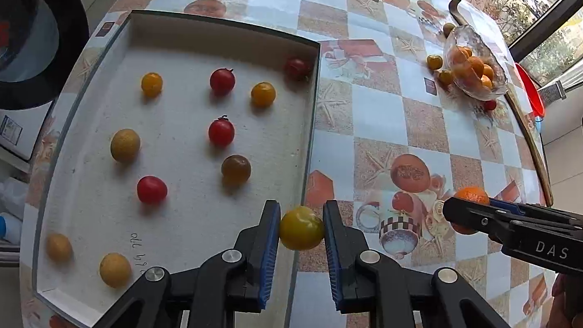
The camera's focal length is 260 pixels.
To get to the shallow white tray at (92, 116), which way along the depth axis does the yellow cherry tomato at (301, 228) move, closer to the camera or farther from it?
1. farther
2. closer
1

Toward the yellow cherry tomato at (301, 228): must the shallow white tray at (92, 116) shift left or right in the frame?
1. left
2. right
2

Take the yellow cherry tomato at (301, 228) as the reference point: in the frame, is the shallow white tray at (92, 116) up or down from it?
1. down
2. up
2

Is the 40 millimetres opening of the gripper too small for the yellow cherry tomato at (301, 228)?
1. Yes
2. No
2

